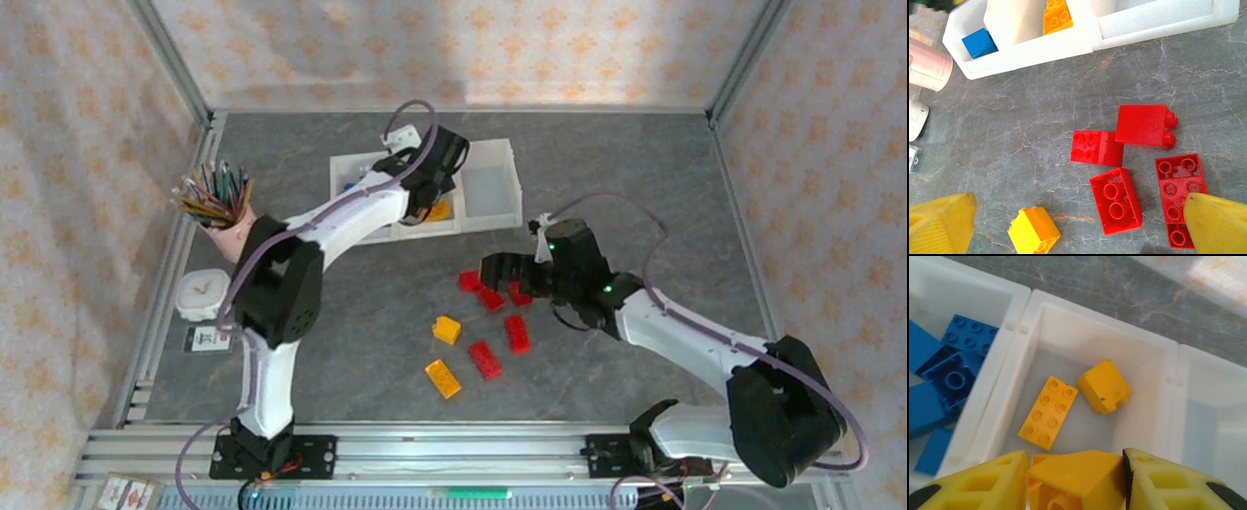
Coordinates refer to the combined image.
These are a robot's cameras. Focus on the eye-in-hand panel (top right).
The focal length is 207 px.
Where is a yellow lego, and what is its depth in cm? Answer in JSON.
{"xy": [1033, 230], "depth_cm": 19.7}
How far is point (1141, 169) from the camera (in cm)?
18.7
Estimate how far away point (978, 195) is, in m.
0.31
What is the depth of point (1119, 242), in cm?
18.3
